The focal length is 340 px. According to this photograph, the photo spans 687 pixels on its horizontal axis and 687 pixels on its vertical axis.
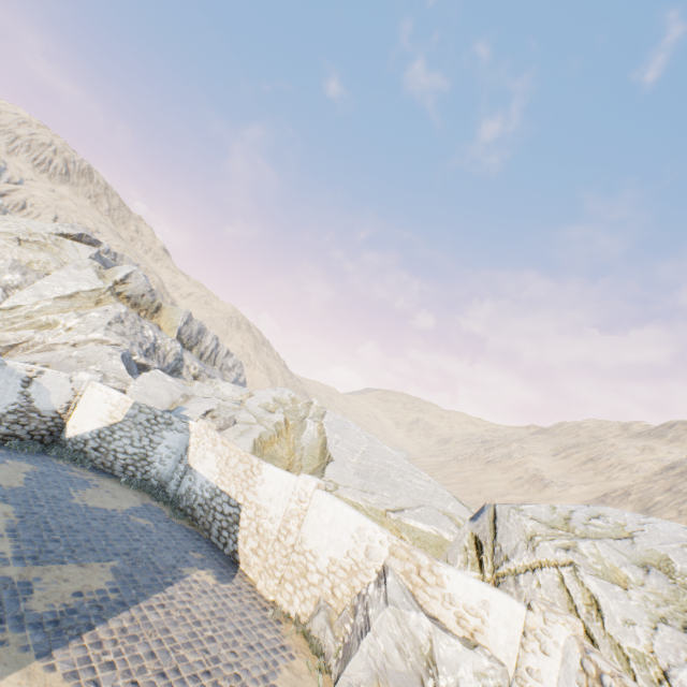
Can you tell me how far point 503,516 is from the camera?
9375 mm

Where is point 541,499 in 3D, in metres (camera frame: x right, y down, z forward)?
(30.31, 23.90, 52.56)

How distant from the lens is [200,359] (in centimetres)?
3791

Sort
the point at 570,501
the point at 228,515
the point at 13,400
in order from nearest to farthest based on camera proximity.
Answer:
the point at 228,515, the point at 13,400, the point at 570,501

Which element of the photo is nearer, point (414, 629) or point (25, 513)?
point (414, 629)

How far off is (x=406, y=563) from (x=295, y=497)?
3.68m

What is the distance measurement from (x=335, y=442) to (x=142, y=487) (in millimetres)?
8419

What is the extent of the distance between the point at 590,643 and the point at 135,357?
89.5ft

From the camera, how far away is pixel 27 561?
7.28m

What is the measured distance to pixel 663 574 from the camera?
318 inches

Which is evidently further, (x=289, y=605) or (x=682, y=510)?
(x=682, y=510)

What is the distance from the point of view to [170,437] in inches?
572

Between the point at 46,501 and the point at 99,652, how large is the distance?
6.13m

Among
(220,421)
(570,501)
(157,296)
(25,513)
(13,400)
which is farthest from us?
(570,501)

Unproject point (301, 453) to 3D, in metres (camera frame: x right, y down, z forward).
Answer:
(-2.08, 5.40, 16.84)

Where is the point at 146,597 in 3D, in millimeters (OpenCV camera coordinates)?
(-4355, 5612, 7594)

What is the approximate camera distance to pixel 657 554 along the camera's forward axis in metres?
8.69

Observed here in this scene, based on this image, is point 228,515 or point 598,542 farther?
point 228,515

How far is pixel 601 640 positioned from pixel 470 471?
2783 inches

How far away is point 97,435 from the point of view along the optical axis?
14523mm

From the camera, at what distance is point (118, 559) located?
8.55 meters

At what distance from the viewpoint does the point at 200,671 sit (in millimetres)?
6211

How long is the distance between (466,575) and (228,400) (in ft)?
66.7
